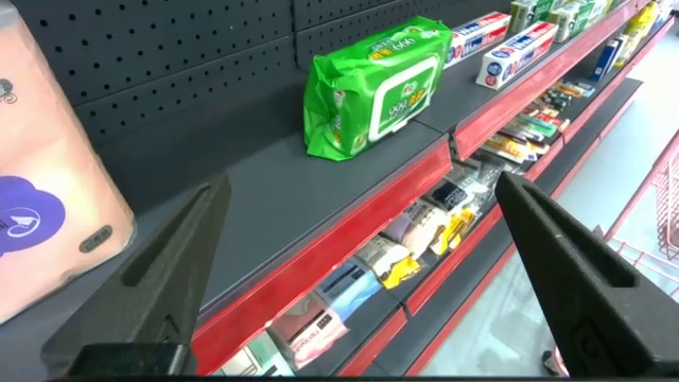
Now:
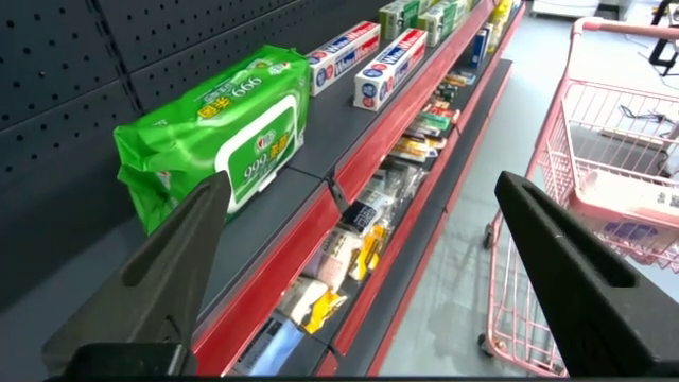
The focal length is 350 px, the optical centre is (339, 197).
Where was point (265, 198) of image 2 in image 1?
[395, 139]
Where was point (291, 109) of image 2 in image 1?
[431, 69]
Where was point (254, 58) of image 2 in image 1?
[406, 25]
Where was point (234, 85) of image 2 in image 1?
[394, 41]
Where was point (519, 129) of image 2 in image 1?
[634, 157]
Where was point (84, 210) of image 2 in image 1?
[257, 125]
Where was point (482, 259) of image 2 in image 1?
hidden
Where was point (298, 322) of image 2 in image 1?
[378, 275]
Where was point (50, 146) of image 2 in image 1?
[236, 79]
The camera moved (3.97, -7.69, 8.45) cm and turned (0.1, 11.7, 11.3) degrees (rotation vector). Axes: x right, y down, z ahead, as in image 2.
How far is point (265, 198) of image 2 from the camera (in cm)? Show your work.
Match in image 1: (395, 139)
Lens distortion: small
Without the rotation = (395, 139) rotated by (-0.1, -11.7, -11.3) degrees = (311, 137)
Shift in y = 137 − 198 = -61 px
Pixels from centre = 137 − 197 = -60 px
Depth = (focal length × move down − pixels from centre × move ahead) ÷ shift = (350 × (-7.69) − (-60) × 8.45) ÷ (-61) = (-2691.5 − (-507)) ÷ (-61) = -2184.5 ÷ (-61) = 35.8 cm
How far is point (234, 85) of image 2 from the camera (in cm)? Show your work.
Match in image 1: (394, 41)
Lens distortion: small
Without the rotation = (394, 41) rotated by (-0.1, -11.7, -11.3) degrees = (291, 41)
Shift in x = 291 − 234 = 57 px
Pixels from centre = 291 − 339 = -48 px
Depth = (focal length × move right − pixels from centre × move ahead) ÷ shift = (350 × 3.97 − (-48) × 8.45) ÷ 57 = (1389.5 − (-405.6)) ÷ 57 = 1795.1 ÷ 57 = 31.5 cm
